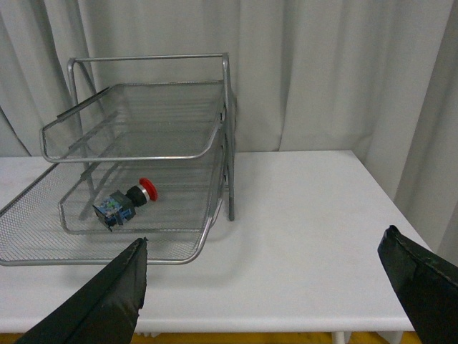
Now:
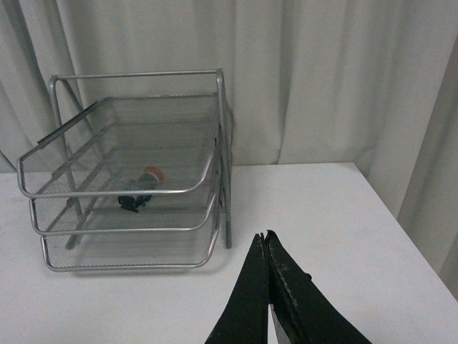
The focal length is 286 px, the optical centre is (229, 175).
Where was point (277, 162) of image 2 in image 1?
[278, 149]
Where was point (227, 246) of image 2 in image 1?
[230, 219]
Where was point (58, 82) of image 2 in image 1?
[75, 64]
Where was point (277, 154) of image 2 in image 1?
[278, 141]
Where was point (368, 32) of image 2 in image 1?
[364, 23]
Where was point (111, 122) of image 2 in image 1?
[121, 107]
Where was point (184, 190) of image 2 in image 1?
[192, 156]
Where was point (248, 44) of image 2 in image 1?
[252, 34]
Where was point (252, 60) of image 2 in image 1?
[255, 49]
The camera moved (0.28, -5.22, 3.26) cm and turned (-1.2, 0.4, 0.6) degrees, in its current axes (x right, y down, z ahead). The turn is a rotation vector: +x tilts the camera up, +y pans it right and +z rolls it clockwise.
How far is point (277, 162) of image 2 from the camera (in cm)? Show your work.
Match in image 1: (278, 149)
Lens distortion: small
Corrected for the turn = (278, 149) rotated by (1.2, -0.4, -0.6) degrees = (276, 142)
Parallax in y = 142 - 162 = -20 px
Pixels from centre = 142 - 175 = -33 px
Depth = (focal length * move down - pixels from centre * move ahead) / parallax = (286 * (-5.22) - (-33) * 3.26) / (-20) = (-1492.92 - (-107.58)) / (-20) = -1385.34 / (-20) = 69.3 cm
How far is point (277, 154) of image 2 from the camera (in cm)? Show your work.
Match in image 1: (278, 141)
Lens distortion: small
Corrected for the turn = (278, 141) rotated by (1.2, -0.4, -0.6) degrees = (276, 134)
Parallax in y = 134 - 154 = -20 px
Pixels from centre = 134 - 175 = -41 px
Depth = (focal length * move down - pixels from centre * move ahead) / parallax = (286 * (-5.22) - (-41) * 3.26) / (-20) = (-1492.92 - (-133.66)) / (-20) = -1359.26 / (-20) = 68.0 cm
